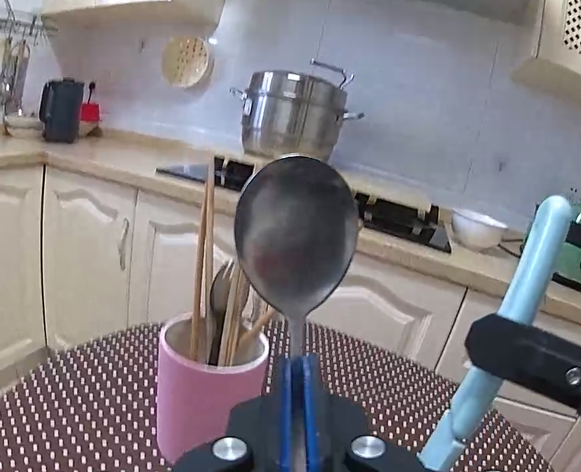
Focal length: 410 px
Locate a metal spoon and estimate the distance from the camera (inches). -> column 297, row 228, 4.5 in
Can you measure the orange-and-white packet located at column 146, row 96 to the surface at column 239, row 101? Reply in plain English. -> I can't answer that: there isn't an orange-and-white packet in the photo.
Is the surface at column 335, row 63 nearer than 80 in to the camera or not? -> Yes
